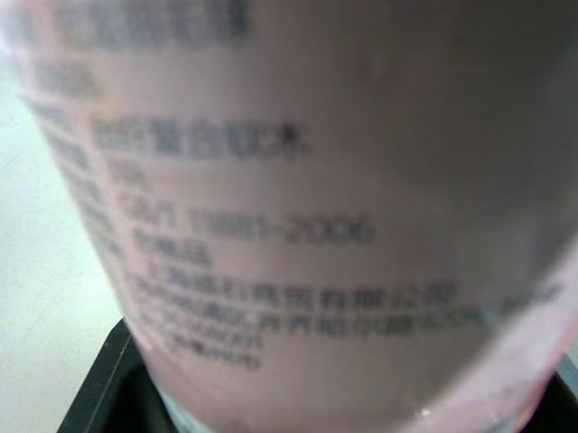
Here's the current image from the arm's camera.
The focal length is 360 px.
How far from the camera would you say the point at [483, 355] is?
Options: 4.8 cm | 2.3 cm | 1.1 cm | 10.3 cm
10.3 cm

is the camera less than 30 cm away from the point at [227, 106]
Options: No | Yes
Yes

What's the z-distance of the point at [301, 309] from the camera?
Options: 9.5 cm | 4.4 cm | 20.7 cm | 2.0 cm
9.5 cm

